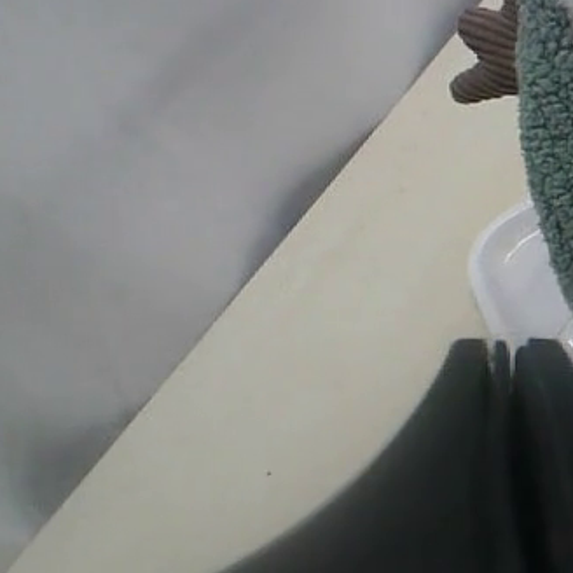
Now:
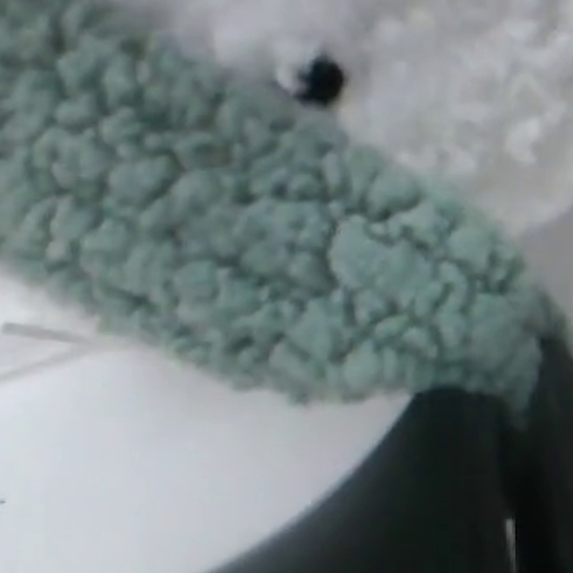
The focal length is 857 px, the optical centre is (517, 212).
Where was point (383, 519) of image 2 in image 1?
on the gripper
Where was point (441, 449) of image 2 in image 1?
on the gripper
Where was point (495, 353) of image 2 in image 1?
moved
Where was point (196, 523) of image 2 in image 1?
out of view
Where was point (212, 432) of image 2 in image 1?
out of view
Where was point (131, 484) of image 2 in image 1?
out of view
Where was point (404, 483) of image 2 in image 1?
on the gripper
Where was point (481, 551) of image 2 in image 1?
on the gripper
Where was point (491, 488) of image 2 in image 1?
on the gripper
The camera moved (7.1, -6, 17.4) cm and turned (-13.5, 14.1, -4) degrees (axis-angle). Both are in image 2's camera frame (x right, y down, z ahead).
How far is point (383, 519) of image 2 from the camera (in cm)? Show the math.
In image 1: it moves with the camera, so can't triangulate
Depth ≈ 7.0 cm
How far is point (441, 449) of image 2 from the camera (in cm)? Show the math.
In image 1: it moves with the camera, so can't triangulate
Depth ≈ 8.4 cm
